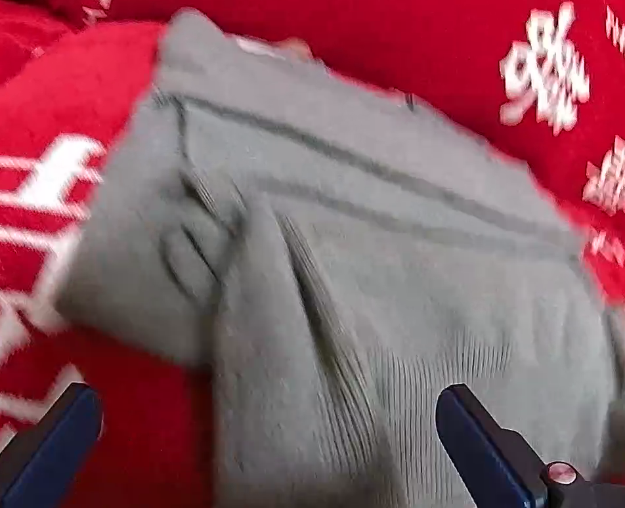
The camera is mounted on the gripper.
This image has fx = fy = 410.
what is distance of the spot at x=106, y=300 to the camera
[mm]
116 mm.
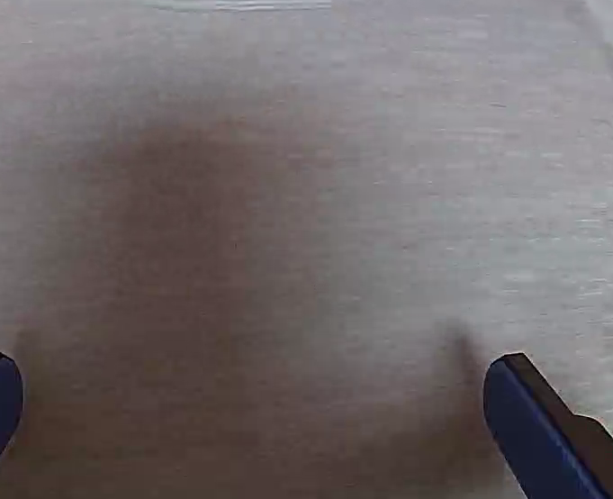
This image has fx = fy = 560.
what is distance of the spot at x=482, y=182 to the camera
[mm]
162 mm.
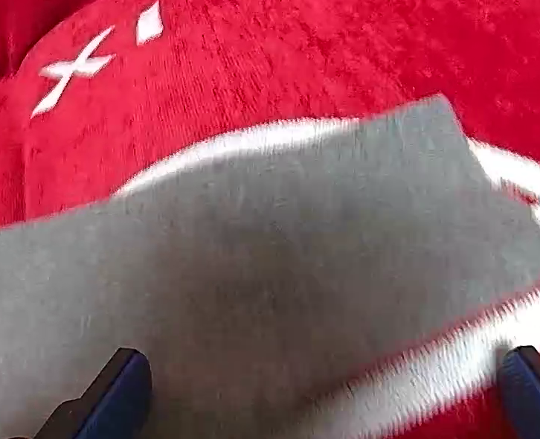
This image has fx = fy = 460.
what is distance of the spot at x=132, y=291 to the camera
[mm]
144 mm.
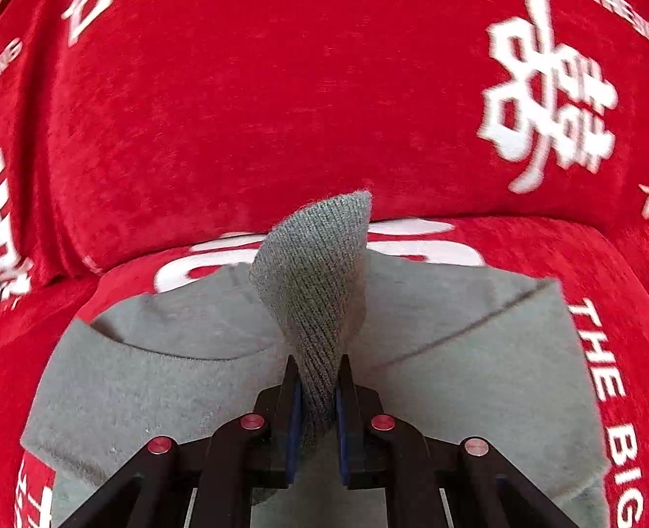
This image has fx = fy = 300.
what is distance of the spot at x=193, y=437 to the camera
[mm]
163 mm.
